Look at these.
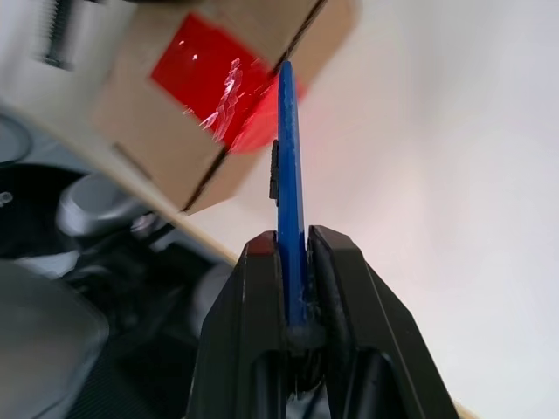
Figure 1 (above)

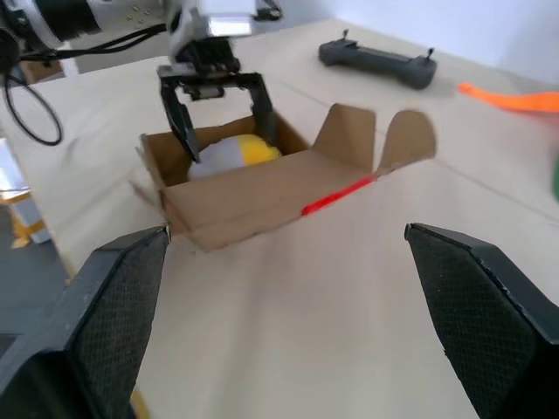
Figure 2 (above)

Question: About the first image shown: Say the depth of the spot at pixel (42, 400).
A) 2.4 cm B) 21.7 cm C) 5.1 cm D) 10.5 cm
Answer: B

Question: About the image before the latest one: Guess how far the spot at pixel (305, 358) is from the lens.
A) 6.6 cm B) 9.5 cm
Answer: A

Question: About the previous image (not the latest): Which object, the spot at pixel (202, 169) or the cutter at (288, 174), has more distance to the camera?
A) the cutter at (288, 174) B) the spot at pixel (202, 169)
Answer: B

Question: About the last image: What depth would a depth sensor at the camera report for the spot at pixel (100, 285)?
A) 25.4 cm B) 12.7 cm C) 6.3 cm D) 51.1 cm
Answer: C

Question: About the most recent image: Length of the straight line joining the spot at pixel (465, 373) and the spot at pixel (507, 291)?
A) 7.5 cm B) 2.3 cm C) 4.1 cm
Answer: B

